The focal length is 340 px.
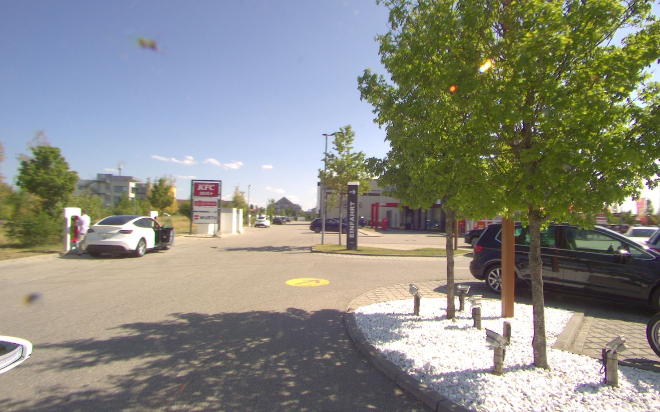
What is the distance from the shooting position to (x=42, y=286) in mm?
7518

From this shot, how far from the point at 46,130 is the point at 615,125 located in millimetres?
43646

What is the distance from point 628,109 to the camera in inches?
111

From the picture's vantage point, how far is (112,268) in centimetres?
1031

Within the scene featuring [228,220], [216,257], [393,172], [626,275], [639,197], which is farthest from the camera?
[228,220]

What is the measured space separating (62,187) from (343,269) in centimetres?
2021

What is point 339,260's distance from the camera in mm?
12531

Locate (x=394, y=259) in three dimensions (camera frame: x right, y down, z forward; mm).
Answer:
(2513, 1784, 13166)

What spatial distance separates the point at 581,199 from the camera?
273cm

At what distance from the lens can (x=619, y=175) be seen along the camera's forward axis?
108 inches

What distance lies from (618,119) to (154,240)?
1603 centimetres

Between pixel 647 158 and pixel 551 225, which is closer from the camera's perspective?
pixel 647 158

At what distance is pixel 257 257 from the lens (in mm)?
13288

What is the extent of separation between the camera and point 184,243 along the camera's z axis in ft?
67.6

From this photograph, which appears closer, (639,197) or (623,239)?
(639,197)

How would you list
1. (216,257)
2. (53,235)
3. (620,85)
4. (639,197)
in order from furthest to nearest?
(53,235), (216,257), (639,197), (620,85)

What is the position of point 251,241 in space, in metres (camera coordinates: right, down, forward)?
(-5.18, 1.85, 22.08)

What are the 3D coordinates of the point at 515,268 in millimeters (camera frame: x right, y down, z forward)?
(2776, 813, 5077)

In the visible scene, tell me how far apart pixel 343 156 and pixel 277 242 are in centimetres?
690

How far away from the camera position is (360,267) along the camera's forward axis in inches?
428

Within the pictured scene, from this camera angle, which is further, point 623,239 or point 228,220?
point 228,220

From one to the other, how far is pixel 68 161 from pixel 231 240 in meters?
11.2

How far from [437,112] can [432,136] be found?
54cm
